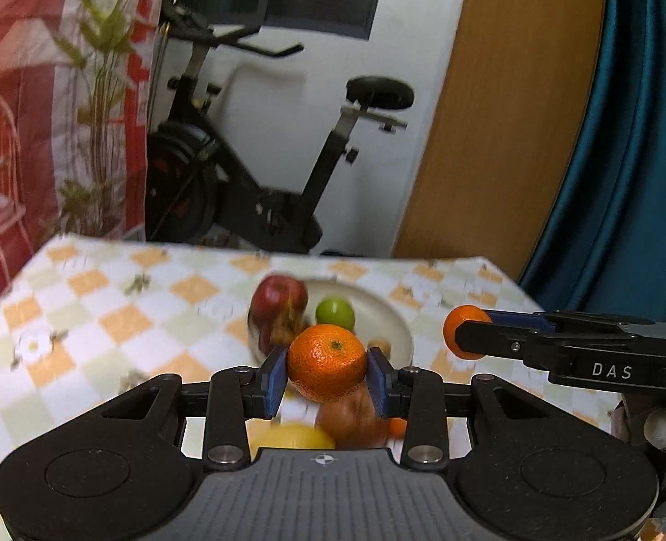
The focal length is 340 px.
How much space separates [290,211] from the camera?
1.048m

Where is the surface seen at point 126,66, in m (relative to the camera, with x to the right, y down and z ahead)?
(-0.555, -0.555, 0.666)

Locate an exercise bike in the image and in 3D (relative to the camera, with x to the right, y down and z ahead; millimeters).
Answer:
[241, 166], at (-283, -323, 995)

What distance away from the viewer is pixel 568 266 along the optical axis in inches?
23.52

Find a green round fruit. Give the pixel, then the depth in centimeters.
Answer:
(335, 312), 34.5 centimeters

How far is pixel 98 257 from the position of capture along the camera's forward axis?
39.7 centimetres

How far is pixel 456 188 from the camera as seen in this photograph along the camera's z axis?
612 millimetres

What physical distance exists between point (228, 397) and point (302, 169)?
1.226m

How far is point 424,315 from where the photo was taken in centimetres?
44.7

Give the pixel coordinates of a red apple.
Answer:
[280,296]

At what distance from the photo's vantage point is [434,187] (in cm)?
62.3

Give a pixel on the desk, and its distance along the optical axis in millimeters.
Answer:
[105, 293], 342 millimeters

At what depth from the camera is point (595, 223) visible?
523mm

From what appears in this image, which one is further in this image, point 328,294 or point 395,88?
point 395,88

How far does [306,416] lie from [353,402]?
5.9 cm

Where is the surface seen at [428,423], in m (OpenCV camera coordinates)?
(0.022, 0.035, 0.069)

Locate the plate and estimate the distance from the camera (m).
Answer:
(391, 326), 0.393 m

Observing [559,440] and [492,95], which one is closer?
[559,440]

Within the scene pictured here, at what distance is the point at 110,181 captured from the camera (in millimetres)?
797

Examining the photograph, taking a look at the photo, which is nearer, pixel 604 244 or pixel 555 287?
pixel 604 244

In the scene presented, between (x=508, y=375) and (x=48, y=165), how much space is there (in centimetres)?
97.3

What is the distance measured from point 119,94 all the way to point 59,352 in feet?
2.555
